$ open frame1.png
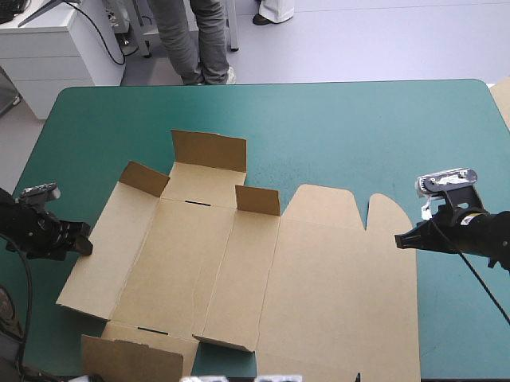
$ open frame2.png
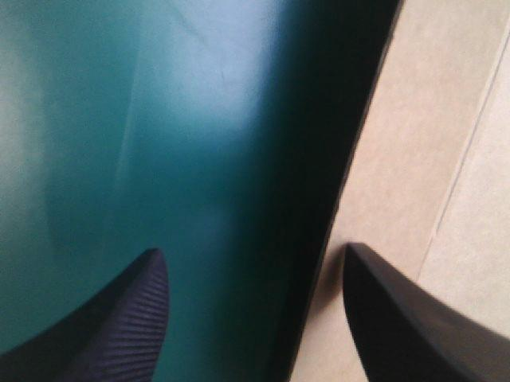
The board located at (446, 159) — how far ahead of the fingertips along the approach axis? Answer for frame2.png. 0.033 m.
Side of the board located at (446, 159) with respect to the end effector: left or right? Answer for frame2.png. Right.
